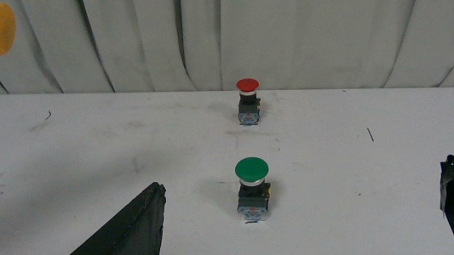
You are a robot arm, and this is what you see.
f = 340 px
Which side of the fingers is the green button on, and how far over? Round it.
Left 0.02 m
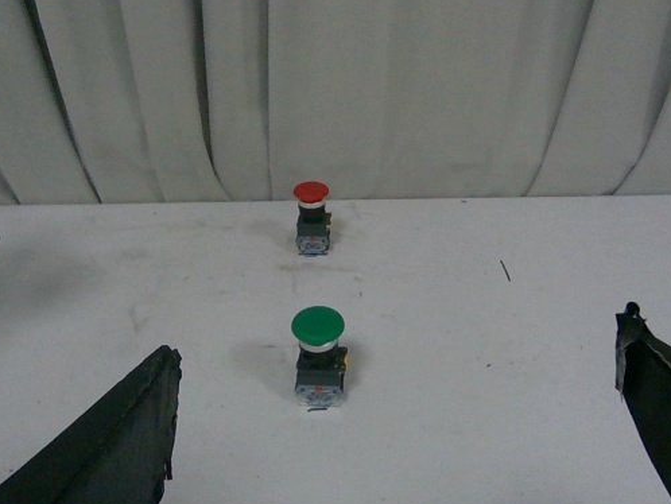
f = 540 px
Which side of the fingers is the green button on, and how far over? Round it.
Left 0.02 m
